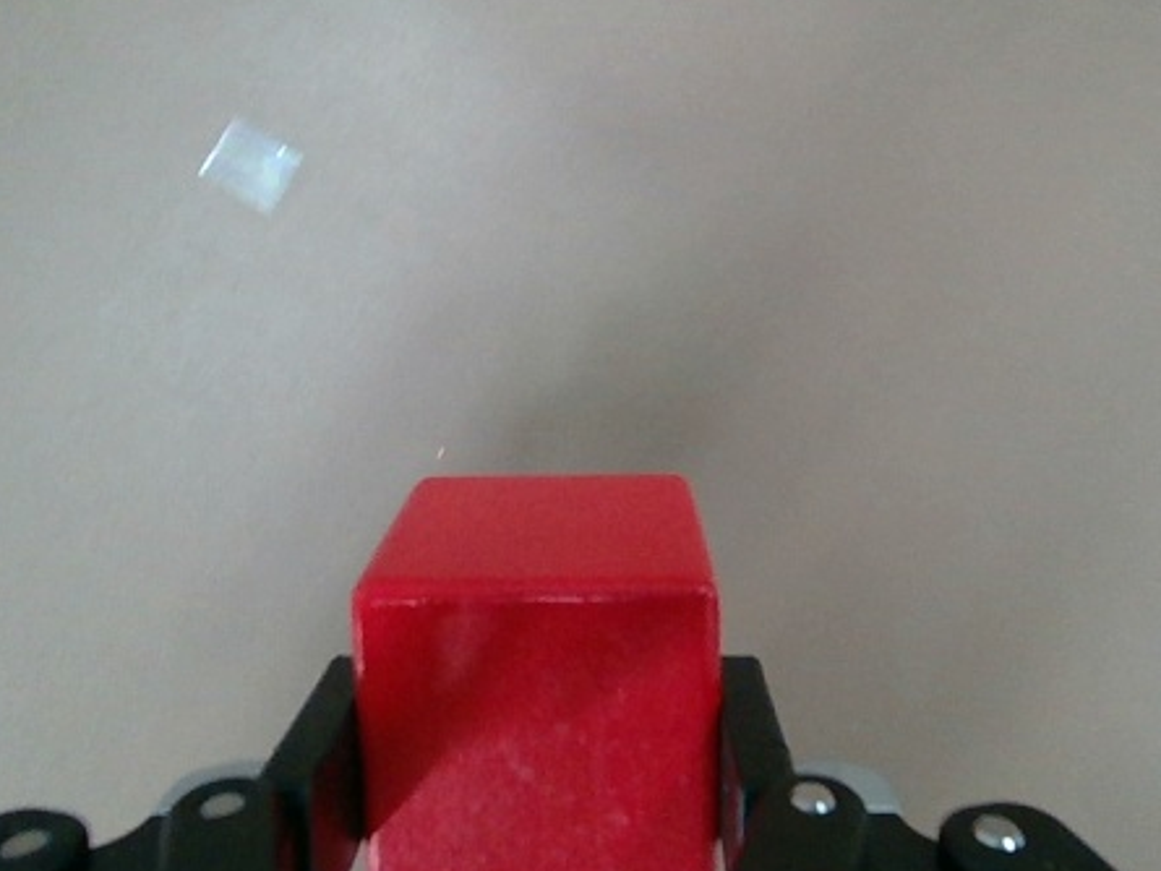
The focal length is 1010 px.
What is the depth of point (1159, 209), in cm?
45.6
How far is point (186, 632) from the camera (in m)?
0.388
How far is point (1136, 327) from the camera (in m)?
0.457
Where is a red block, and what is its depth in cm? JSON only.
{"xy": [530, 692], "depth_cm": 13.4}
